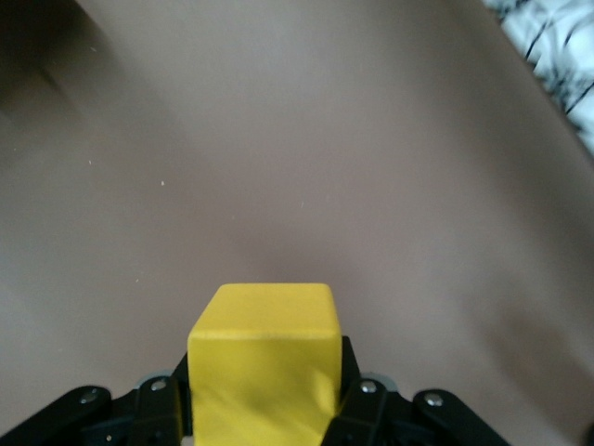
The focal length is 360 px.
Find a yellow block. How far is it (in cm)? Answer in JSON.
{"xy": [264, 348], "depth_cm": 11.3}
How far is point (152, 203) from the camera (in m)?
0.49
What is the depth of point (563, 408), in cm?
52.6
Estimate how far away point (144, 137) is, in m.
0.48
